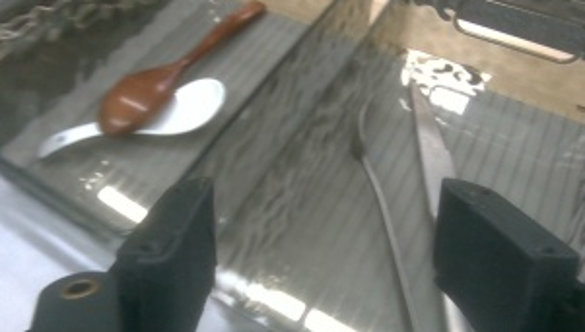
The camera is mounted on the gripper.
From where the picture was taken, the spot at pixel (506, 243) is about 76 mm away.
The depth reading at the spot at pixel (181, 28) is 365 mm.
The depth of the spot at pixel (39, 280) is 243 mm.
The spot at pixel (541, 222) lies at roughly 257 mm from the camera.
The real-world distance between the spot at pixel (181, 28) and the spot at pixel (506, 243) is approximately 345 mm.
